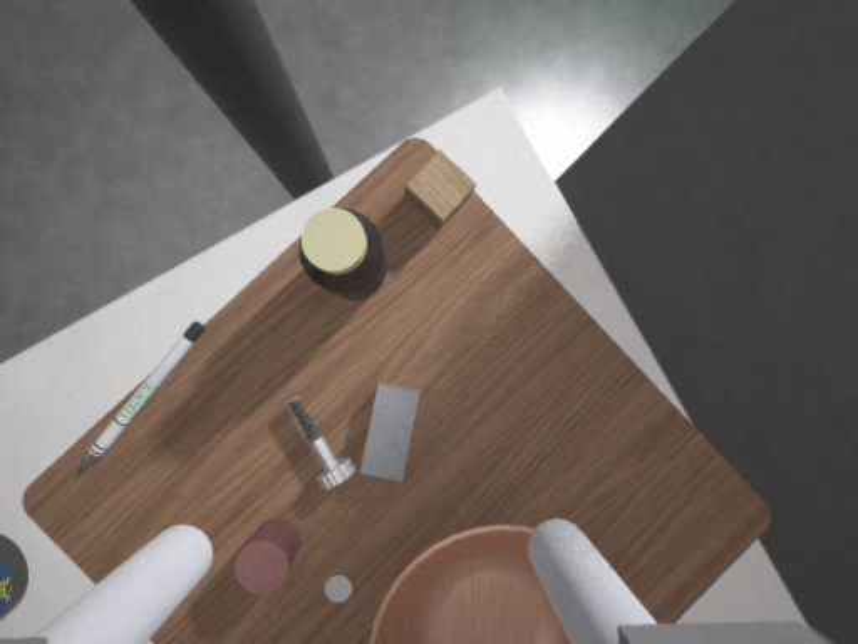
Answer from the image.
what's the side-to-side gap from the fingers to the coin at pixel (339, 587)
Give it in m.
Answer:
That's 0.041 m to the left.
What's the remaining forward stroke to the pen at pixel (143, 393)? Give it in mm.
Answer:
Something like 214 mm.
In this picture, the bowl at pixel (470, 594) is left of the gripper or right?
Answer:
Right, no doubt.
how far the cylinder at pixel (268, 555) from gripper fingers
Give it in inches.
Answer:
About 8.7 in from the cylinder at pixel (268, 555).
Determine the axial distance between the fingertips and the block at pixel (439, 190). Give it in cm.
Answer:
The block at pixel (439, 190) is 19.7 cm ahead.
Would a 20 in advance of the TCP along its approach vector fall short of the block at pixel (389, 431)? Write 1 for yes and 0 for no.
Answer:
0
